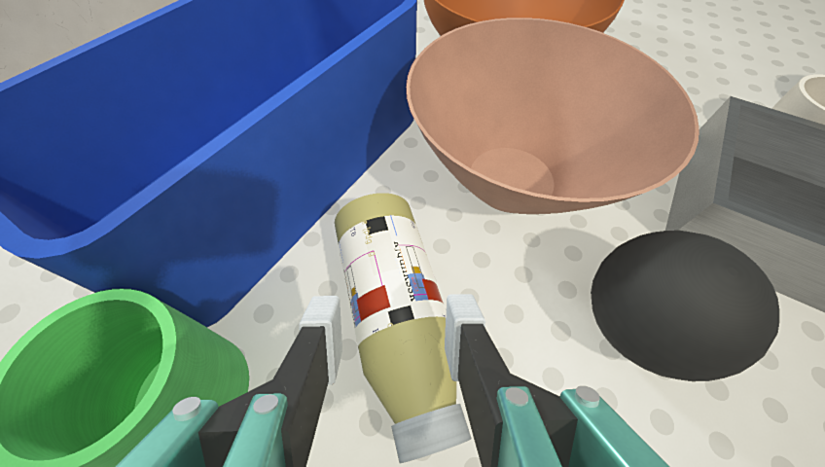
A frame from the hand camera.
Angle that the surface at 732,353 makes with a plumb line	38 degrees
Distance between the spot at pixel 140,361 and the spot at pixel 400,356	0.13 meters
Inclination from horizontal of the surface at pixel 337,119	90 degrees
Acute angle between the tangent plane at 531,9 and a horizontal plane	40 degrees
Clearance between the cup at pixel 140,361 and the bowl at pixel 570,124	0.12 meters
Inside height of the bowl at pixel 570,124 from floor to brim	0.07 meters
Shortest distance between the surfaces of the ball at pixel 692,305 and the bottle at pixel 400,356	0.07 meters
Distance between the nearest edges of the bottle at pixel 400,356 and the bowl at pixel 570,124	0.03 meters
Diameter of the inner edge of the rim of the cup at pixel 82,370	0.05 meters
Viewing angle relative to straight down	32 degrees
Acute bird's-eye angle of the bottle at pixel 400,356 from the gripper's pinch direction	76 degrees
